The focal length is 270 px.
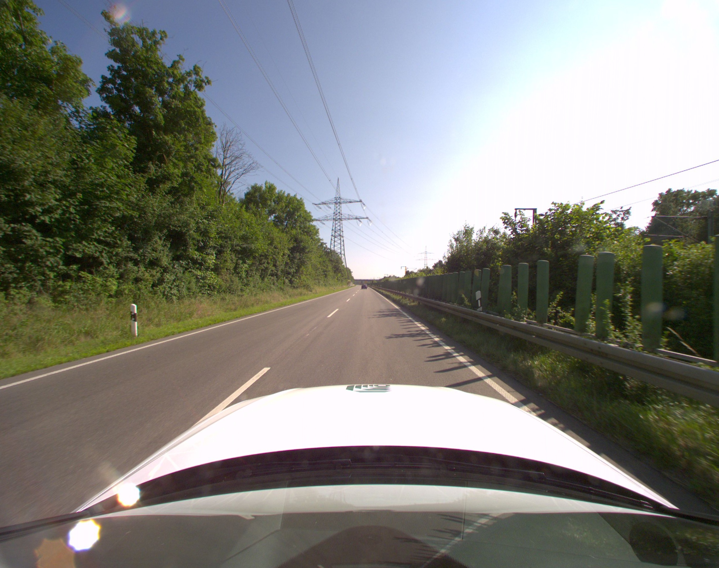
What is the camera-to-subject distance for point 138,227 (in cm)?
1233

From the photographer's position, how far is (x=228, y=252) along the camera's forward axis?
18669 mm

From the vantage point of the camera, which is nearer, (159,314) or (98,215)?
(98,215)

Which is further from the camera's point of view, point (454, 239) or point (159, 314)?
point (454, 239)

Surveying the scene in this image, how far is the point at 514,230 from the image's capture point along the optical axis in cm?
1049

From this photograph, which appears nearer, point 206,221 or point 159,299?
point 159,299

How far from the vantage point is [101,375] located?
4723 millimetres

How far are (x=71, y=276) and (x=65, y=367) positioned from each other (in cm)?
748

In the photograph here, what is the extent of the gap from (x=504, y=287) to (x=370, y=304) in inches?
529

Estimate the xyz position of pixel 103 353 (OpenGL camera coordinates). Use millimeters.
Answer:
(-6066, -1629, -6254)

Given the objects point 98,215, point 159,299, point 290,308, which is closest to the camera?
point 98,215

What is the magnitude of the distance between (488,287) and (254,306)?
52.4 feet

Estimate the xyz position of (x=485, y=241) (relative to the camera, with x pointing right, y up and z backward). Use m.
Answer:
(6.15, 2.04, -13.73)

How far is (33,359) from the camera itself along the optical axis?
5.75 metres

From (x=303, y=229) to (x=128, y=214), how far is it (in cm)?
3089

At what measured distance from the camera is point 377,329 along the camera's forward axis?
9.15 metres

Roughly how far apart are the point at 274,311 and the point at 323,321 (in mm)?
5711

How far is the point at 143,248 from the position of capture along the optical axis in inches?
472

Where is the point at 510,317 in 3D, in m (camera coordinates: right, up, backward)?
(3.26, -0.78, -6.01)

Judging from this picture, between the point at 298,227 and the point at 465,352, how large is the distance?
31.8 m

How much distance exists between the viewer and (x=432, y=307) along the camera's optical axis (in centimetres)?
1415

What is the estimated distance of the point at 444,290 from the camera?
467 inches

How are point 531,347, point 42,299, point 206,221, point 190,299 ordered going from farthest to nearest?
point 206,221 → point 190,299 → point 42,299 → point 531,347
